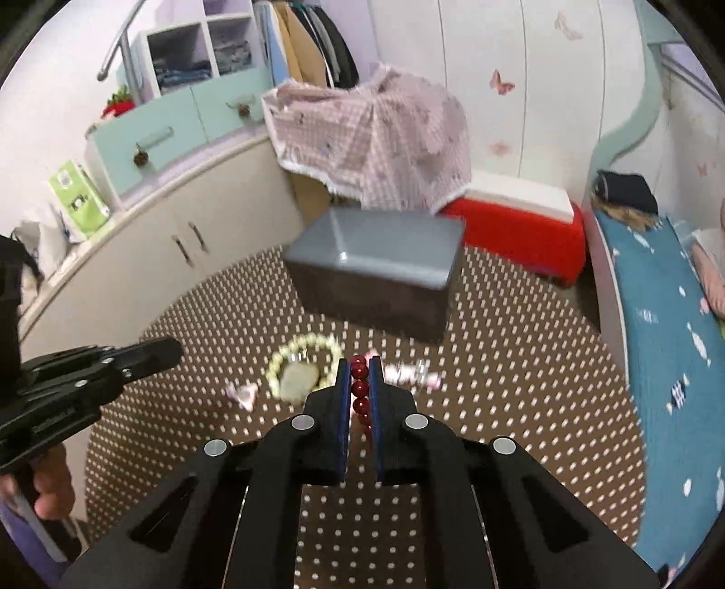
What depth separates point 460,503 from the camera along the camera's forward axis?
47 mm

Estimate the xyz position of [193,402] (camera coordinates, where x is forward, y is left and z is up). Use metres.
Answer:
(0.220, 0.155, -0.095)

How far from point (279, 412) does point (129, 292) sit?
2.396ft

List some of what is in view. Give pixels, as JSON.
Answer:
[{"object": "red bead bracelet", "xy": [360, 390]}, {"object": "blue cover", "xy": [670, 340]}]

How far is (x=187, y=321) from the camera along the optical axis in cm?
30.1

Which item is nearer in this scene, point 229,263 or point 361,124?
point 361,124

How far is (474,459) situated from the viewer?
66 millimetres

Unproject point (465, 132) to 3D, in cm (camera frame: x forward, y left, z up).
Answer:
(106.6, -50.5, 79.6)

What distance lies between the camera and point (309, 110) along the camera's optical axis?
29.87 inches

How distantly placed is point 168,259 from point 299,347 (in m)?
0.718

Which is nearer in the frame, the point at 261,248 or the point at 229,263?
the point at 229,263

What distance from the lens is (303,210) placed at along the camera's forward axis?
1.132 m

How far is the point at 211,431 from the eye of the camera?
19.8cm

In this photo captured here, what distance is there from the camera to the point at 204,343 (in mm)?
272

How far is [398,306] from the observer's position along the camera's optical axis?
213 millimetres

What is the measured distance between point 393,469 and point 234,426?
0.185 metres

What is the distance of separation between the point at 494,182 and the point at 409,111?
61.3cm

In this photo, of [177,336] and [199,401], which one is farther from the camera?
[177,336]
